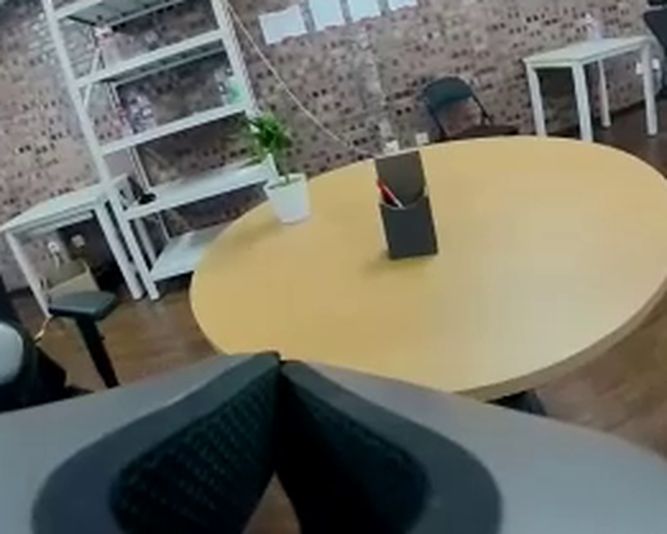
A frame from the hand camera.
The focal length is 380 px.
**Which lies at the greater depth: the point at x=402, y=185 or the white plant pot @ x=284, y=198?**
the white plant pot @ x=284, y=198

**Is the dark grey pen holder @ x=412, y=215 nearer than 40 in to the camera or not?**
yes

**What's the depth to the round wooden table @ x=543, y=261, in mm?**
542 mm

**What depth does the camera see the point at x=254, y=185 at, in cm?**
269.2 cm

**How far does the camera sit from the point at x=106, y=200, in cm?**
209.2 cm

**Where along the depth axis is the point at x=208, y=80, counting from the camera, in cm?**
231.3 cm

